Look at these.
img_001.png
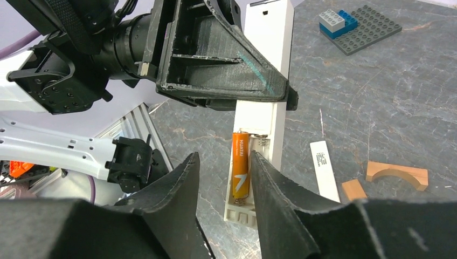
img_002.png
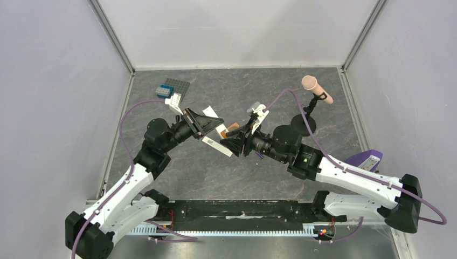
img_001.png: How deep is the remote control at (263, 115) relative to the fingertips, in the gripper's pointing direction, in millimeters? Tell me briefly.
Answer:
Roughly 19mm.
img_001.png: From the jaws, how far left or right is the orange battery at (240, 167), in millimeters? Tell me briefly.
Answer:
Something like 10mm to the right.
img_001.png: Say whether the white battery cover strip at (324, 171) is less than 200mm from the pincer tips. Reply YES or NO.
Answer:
NO
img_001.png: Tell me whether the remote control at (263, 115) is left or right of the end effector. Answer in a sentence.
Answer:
I'm going with right.
